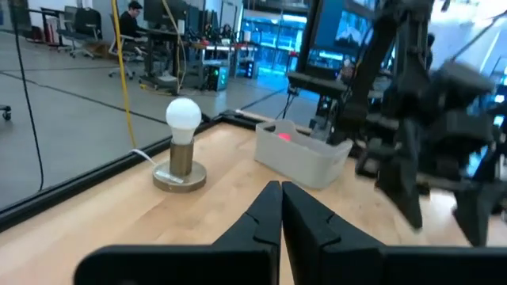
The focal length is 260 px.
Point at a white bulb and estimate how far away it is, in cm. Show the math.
Pixel: (184, 111)
Endpoints: (183, 98), (183, 144)
Size in pixels = 144 - 98 = 46 px
Physical size ≈ 7.8 cm
Depth = focal length · physical size / size in pixels = 260 · 7.8 / 46 = 44.1 cm
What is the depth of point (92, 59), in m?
5.352
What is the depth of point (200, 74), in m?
4.833
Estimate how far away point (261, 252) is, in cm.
3.5
